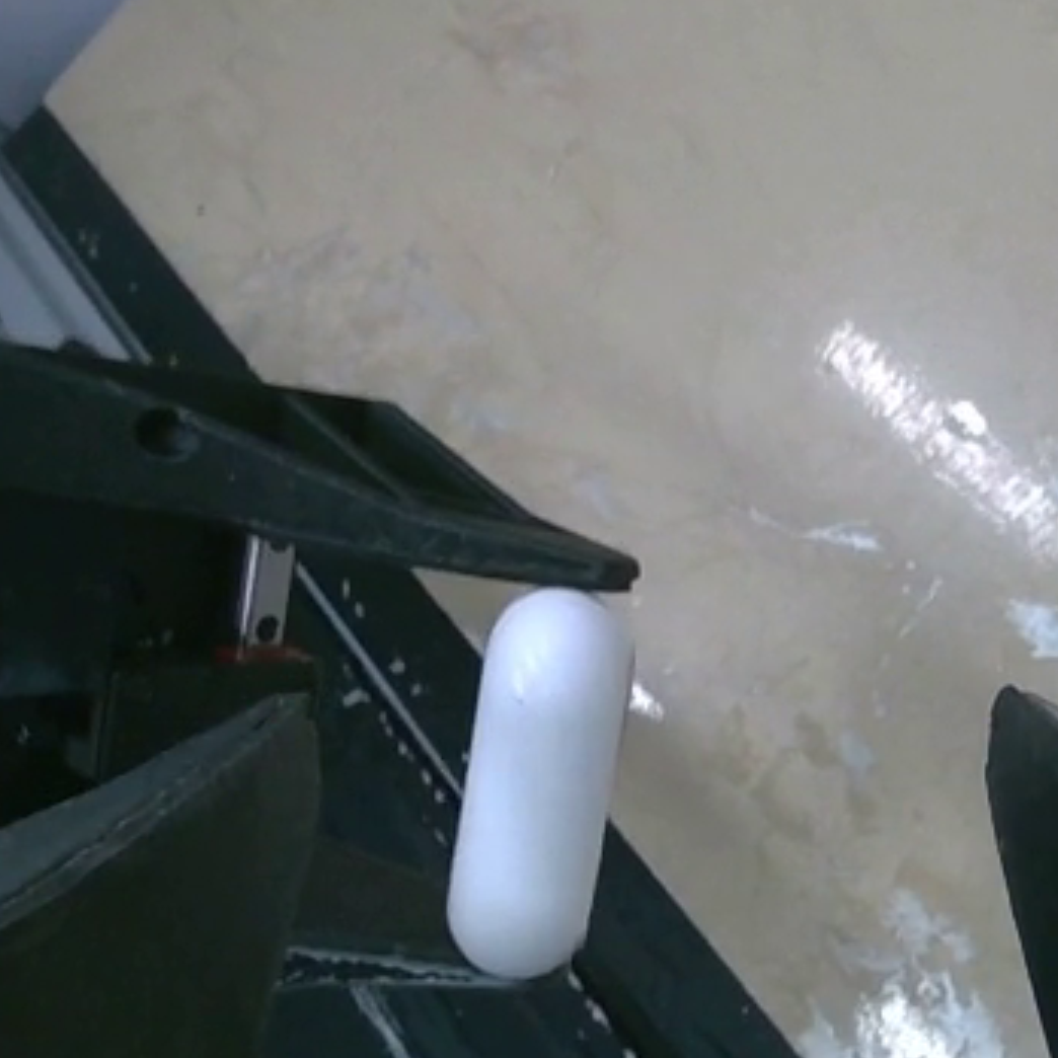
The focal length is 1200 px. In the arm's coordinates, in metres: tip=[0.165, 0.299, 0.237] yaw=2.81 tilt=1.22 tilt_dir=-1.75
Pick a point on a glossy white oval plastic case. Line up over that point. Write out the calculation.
Glossy white oval plastic case: pixel (551, 712)
Where the gripper would land: (951, 855)
Error right in the image ≈ -0.030 m
Error up in the image ≈ 0.009 m
Image right, in the arm's axes = (cos(yaw), sin(yaw)) = (cos(2.81), sin(2.81)) = (-0.946, 0.326)
Image up, in the arm's axes = (-sin(yaw), cos(yaw)) = (-0.326, -0.946)
Move = error right × image right + error up × image up = -0.030 × (-0.946, 0.326) + 0.009 × (-0.326, -0.946) = (0.025, -0.018) m
New position = tip + move = (0.165, 0.299) + (0.025, -0.018) = (0.190, 0.281) m
Distance to move = √(0.025² + (-0.018)²) = 0.031 m
Already lined up (within 0.02 m)? 0.031 ≥ 0.02, so no
